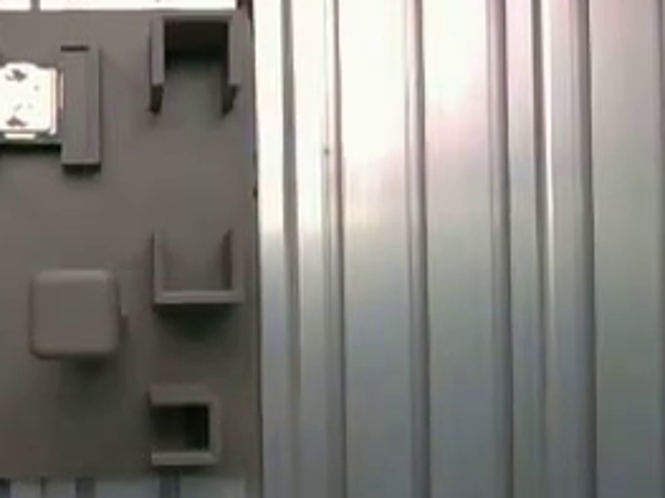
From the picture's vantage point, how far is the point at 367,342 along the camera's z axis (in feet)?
1.590

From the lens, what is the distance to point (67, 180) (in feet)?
1.498

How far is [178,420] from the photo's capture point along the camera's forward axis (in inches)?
17.16

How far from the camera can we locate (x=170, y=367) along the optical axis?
18.09 inches

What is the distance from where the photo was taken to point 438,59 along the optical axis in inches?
19.96

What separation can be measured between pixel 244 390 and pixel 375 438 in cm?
6.7

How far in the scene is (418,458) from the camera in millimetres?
483

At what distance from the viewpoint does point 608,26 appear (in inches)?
20.65

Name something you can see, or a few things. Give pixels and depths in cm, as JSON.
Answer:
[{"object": "ribbed metal table", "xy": [597, 388], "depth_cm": 50.3}]

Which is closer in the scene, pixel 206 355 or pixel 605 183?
pixel 206 355

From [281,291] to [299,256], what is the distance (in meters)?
0.019

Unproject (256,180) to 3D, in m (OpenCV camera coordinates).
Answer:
(-0.037, -0.032, 0.484)

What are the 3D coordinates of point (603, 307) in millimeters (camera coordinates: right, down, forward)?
(126, 29, 508)

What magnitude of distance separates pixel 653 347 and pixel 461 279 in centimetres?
9.8

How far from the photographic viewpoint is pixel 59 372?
1.471 feet

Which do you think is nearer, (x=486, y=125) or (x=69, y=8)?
(x=69, y=8)

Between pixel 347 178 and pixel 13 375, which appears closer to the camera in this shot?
pixel 13 375

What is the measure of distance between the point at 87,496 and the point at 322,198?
0.180m
